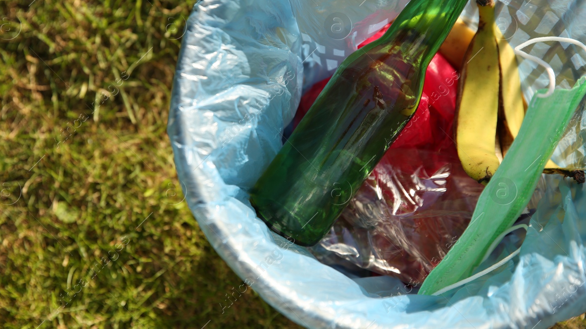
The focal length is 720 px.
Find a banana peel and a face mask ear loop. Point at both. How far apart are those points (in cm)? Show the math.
Banana peel: pixel (479, 101), depth ≈ 51.6 cm
Face mask ear loop: pixel (485, 258), depth ≈ 49.1 cm
Gap in the image plane ≈ 10.8 cm
Depth gap = 51.6 - 49.1 = 2.5 cm
Distance = √(gap in the image plane² + depth gap²) = √(10.8² + 2.5²) = 11.1 cm
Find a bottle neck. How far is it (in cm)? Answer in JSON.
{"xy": [435, 9], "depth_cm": 47.6}
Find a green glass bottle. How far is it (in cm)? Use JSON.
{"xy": [364, 107], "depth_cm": 49.2}
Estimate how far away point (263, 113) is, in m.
0.524
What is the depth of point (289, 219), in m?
0.504
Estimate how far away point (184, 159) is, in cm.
45.7
